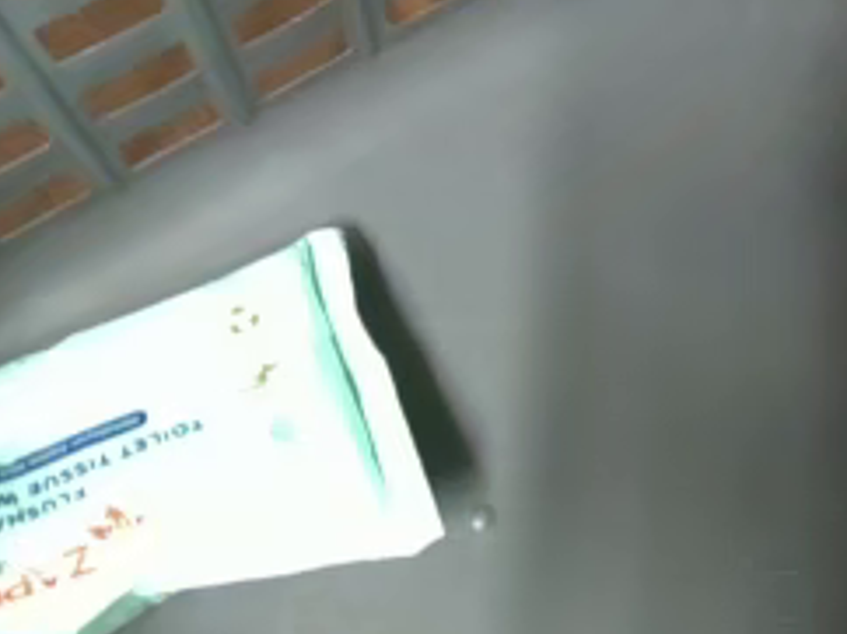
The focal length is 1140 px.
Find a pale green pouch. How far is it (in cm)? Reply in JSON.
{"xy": [173, 457], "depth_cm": 25.5}
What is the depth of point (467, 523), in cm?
28.2
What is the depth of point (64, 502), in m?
0.249
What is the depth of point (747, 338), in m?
0.291
